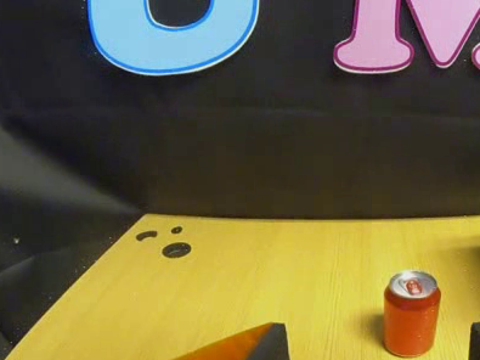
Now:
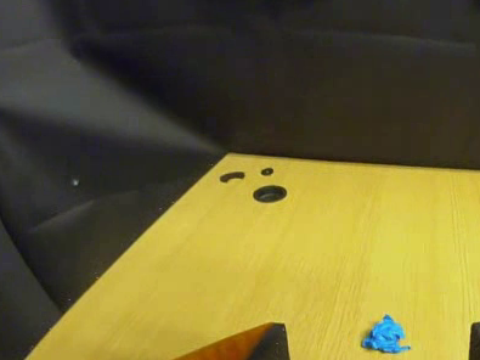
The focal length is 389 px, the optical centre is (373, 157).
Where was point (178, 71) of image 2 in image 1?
[90, 143]
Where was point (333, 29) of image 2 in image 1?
[211, 104]
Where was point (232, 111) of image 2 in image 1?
[141, 177]
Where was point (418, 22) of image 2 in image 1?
[281, 93]
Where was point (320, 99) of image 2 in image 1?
[209, 164]
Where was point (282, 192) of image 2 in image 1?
[187, 248]
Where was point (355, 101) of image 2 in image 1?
[239, 165]
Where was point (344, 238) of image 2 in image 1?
[231, 288]
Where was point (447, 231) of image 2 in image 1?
[321, 278]
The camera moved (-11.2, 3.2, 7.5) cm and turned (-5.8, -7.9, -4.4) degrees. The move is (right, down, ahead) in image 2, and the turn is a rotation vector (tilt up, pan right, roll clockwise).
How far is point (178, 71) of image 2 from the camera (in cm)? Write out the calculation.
Same point in image 1: (90, 143)
Lens distortion: too large to triangulate
Estimated depth ~ 57.4 cm
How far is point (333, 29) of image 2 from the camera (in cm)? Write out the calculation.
Same point in image 1: (211, 104)
Lens distortion: too large to triangulate
Estimated depth ~ 52.5 cm
